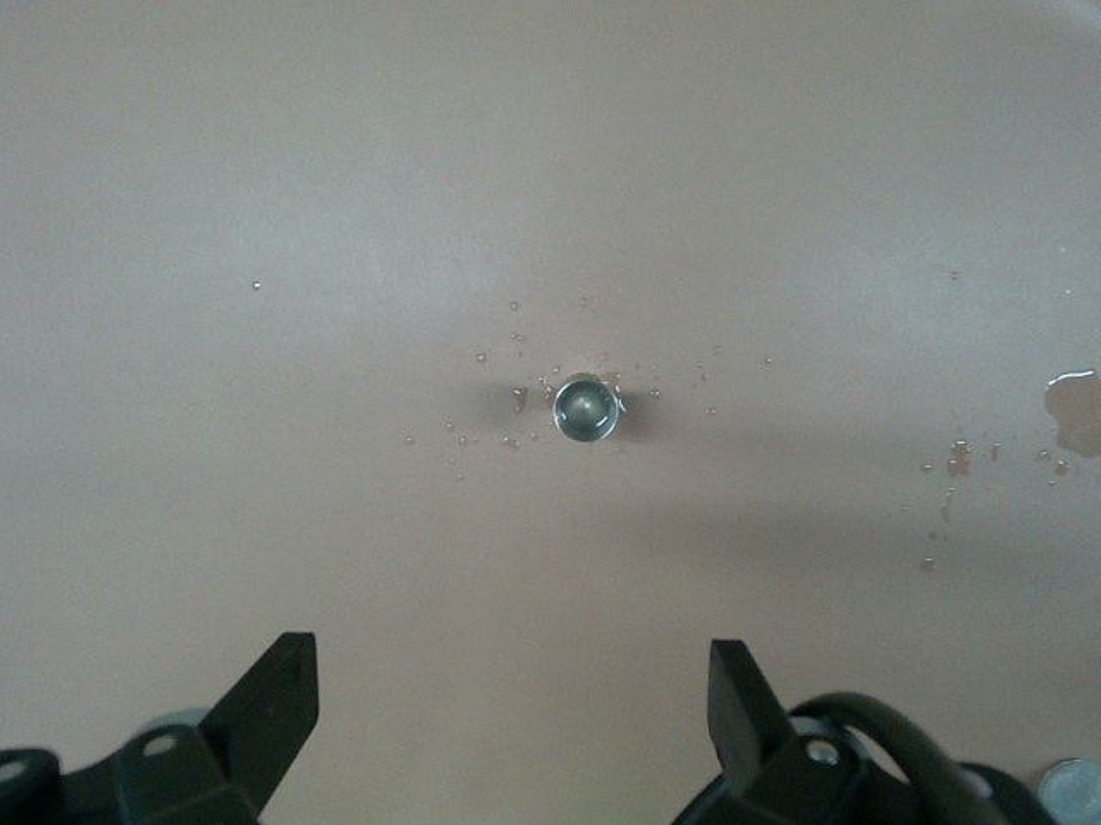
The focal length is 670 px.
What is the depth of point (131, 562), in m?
0.645
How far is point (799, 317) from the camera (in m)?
0.597
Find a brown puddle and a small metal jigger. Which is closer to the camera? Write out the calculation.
Brown puddle: at (1076, 409), depth ≈ 60.2 cm
Small metal jigger: at (585, 406), depth ≈ 50.9 cm
Comparison: 50.9 < 60.2
Closer to the camera: small metal jigger
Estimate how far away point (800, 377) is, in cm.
60.5
